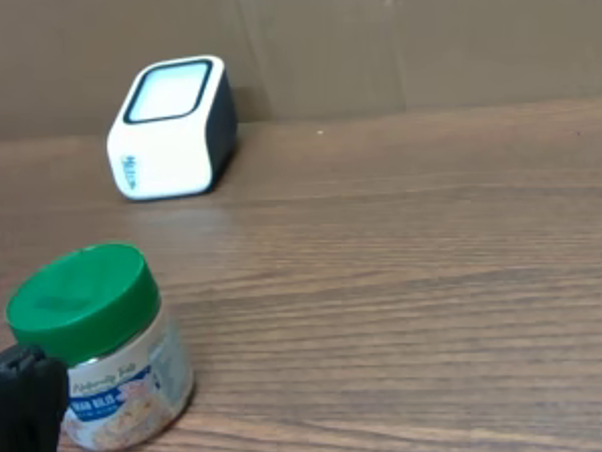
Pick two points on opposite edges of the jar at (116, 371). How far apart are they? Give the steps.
True span ≈ 10.1 cm
Edges: (60, 258), (149, 437)
Span in the image = sqrt((149 - 60)^2 + (437 - 258)^2) = 200 px
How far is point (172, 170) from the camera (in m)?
0.56
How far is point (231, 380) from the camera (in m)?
0.36
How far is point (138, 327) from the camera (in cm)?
31.1
